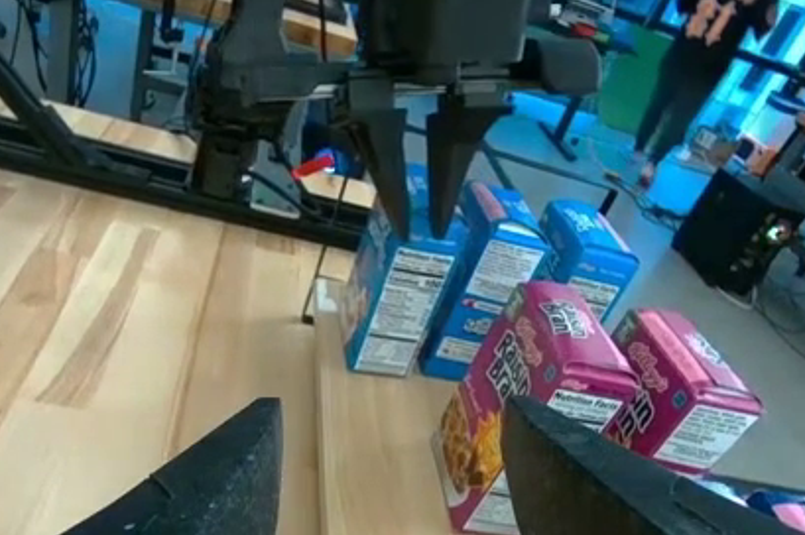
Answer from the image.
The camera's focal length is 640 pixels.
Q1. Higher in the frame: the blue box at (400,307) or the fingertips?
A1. the blue box at (400,307)

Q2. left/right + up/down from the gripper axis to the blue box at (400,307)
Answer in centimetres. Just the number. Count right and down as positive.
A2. 2.4, 8.0

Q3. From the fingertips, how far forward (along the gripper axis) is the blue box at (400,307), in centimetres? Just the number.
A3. 29.1

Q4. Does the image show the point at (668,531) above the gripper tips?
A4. no

